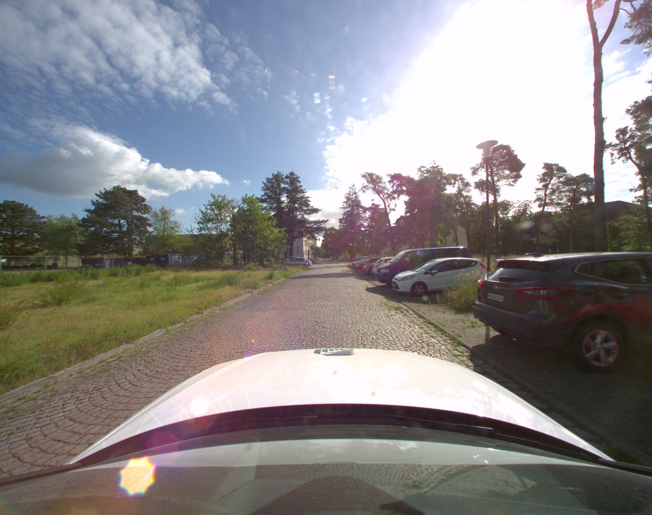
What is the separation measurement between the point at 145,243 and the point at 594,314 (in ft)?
259

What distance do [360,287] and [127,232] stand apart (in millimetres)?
61615

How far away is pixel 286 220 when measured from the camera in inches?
2085

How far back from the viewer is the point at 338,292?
408 inches

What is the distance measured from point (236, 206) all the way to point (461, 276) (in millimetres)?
30555

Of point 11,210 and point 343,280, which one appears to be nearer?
point 343,280

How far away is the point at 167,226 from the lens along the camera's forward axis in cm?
5928

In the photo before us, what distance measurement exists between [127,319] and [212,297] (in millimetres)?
2937

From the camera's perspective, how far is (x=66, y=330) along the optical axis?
5.22 m

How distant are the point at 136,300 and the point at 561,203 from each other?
238 feet

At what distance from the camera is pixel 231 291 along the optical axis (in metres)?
10.5

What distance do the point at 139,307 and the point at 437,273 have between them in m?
10.4

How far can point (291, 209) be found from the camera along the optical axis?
50.4 meters

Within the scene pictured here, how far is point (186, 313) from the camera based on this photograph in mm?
6516

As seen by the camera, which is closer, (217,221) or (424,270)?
(424,270)

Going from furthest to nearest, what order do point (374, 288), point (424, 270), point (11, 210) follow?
point (11, 210) → point (374, 288) → point (424, 270)

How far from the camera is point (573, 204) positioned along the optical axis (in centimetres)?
5232

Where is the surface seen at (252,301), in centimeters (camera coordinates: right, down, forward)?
(-293, 167, 914)

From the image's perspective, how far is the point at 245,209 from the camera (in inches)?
1480

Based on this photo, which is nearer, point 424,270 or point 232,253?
point 424,270

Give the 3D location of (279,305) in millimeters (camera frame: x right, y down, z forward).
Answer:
(-1638, 1561, 7761)

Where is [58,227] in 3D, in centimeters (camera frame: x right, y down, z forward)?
(-6343, -660, 5697)

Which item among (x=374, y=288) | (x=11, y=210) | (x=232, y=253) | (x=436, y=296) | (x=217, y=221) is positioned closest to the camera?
(x=436, y=296)
